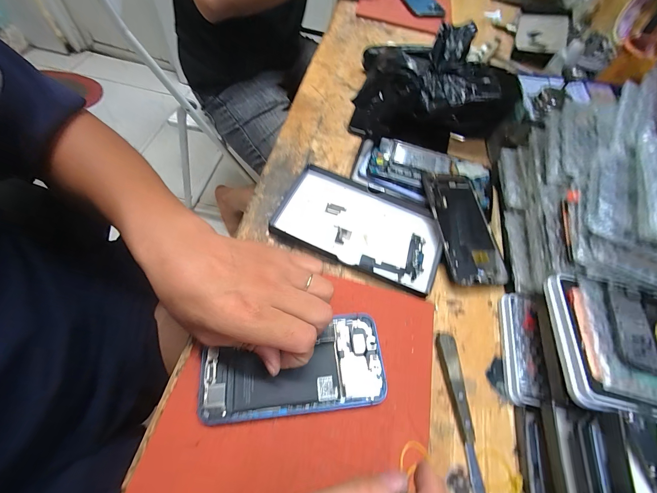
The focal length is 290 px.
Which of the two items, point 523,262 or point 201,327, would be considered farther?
point 523,262

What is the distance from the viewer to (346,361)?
248 millimetres

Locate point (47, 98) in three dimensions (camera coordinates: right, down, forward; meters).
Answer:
(-0.247, -0.129, 0.255)

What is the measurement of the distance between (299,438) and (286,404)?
2.6cm

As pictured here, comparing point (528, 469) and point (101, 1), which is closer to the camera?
point (528, 469)

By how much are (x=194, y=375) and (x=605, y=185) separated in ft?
1.166

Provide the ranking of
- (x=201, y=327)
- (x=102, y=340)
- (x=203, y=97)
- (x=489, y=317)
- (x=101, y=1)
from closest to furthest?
(x=201, y=327) < (x=489, y=317) < (x=102, y=340) < (x=101, y=1) < (x=203, y=97)

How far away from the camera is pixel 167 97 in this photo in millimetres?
1427

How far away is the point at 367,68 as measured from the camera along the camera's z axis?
1.556 feet

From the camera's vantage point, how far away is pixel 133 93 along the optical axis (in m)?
1.423

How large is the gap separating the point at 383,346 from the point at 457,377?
2.66 inches

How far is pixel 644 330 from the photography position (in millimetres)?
210

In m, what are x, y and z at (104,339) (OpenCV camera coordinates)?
(-0.262, 0.109, 0.341)

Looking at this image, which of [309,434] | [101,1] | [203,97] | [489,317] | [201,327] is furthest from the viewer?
[203,97]

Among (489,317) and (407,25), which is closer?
(489,317)

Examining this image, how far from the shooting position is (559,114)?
0.977 ft

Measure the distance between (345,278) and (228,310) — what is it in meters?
0.132

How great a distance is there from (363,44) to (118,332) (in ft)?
1.891

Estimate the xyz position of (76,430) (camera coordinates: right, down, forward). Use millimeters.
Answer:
(-264, 192, 305)

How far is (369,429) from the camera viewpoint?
0.755ft

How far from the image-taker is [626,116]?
260 mm

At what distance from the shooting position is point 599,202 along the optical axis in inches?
8.70

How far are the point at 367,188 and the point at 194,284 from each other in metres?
0.222
